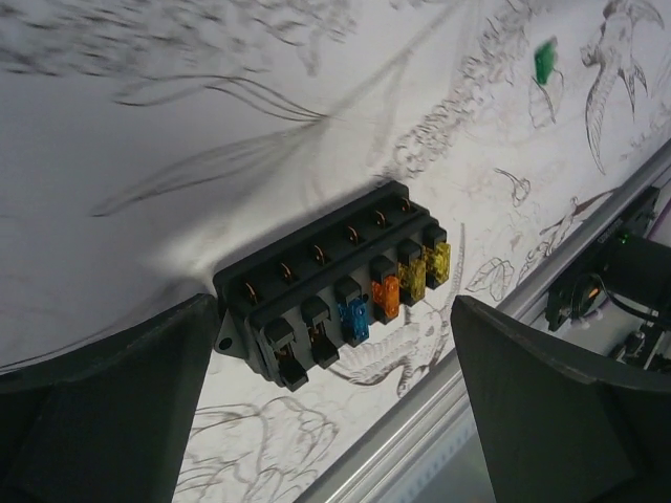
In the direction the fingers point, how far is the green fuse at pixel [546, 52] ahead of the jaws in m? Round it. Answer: Approx. 0.14 meters
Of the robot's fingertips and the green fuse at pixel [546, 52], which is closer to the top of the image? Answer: The green fuse at pixel [546, 52]
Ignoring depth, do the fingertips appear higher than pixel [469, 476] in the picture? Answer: Yes
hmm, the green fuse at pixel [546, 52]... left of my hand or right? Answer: Right
